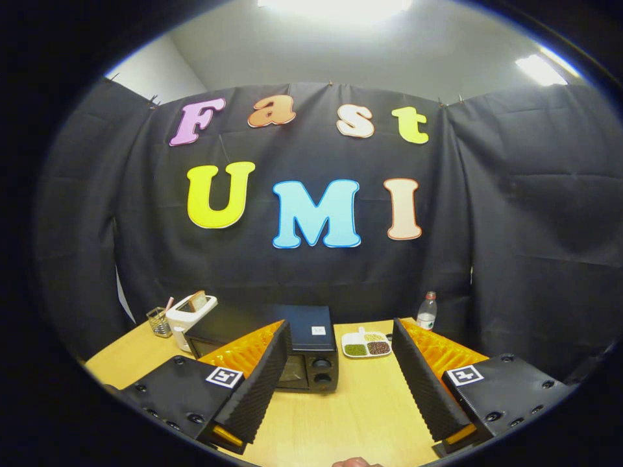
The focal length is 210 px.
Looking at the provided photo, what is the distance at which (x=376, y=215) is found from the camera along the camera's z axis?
839 millimetres

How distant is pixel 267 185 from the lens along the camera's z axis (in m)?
0.821

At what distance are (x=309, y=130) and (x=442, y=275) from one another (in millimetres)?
974

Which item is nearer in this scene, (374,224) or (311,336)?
(311,336)

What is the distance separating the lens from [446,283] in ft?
2.562

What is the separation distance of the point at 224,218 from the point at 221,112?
65.1cm

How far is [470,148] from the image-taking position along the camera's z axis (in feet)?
2.394

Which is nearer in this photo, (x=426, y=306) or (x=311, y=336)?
(x=311, y=336)

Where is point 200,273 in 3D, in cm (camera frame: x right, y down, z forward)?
(-48.1, 18.7, 78.3)

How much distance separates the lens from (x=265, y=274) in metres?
0.805

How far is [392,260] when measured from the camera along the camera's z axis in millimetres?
836

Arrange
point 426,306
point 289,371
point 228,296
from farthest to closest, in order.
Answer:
1. point 228,296
2. point 426,306
3. point 289,371

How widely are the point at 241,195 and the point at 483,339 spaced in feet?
3.992

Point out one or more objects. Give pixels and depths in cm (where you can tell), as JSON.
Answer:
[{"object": "clear pen cup", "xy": [159, 321]}, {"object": "white pop-up toaster", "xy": [189, 312], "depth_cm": 48.9}, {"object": "black toaster oven", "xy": [303, 353], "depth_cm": 34.3}, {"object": "pale wooden table", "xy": [339, 415]}, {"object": "clear water bottle", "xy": [426, 312]}]

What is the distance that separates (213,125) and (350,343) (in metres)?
1.214

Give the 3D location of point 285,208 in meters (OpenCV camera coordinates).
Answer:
(-0.106, -0.113, 0.821)

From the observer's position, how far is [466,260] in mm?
765

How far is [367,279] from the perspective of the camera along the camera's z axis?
0.828m
